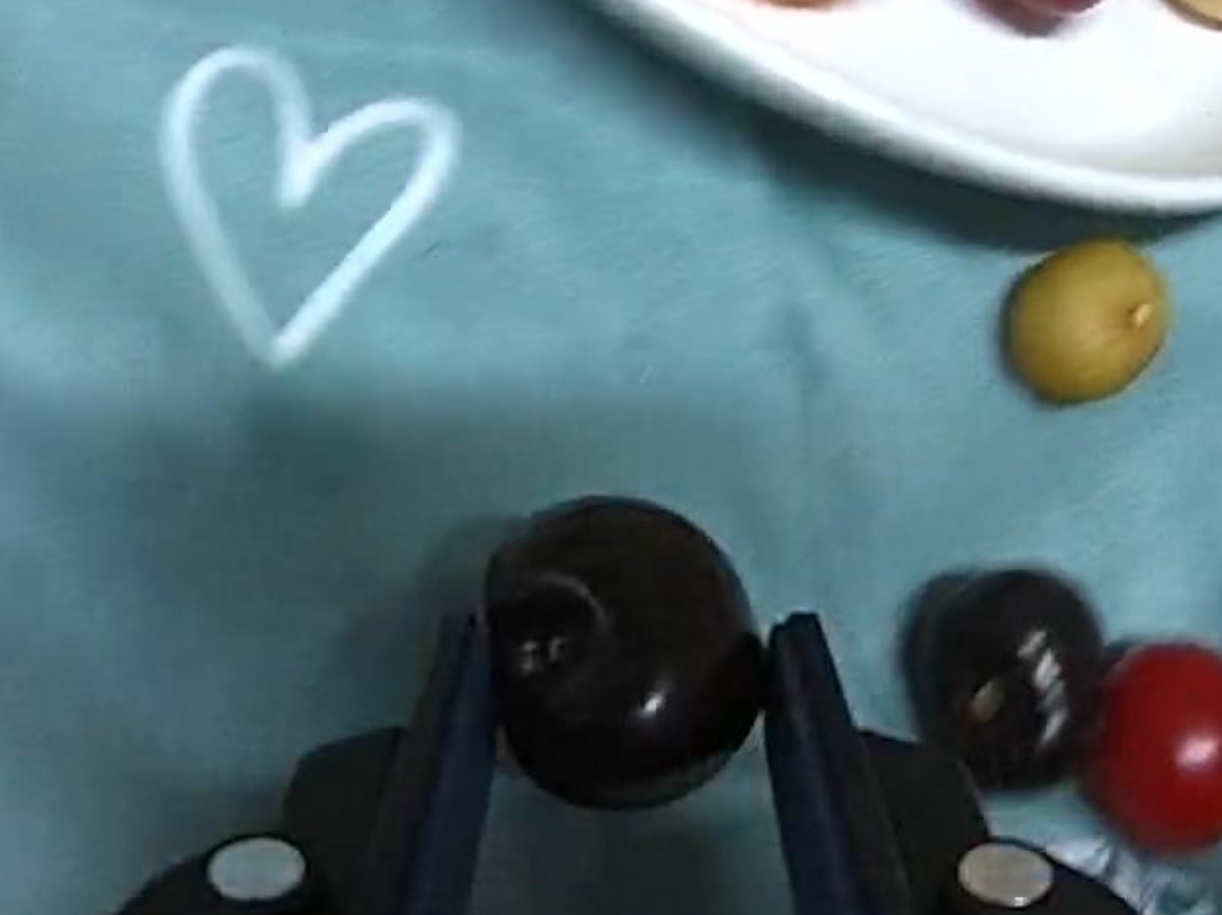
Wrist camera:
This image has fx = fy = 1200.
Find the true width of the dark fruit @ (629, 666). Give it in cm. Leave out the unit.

2.6

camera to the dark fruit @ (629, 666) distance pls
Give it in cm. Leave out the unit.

11.3

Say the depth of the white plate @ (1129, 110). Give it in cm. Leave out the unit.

21.7

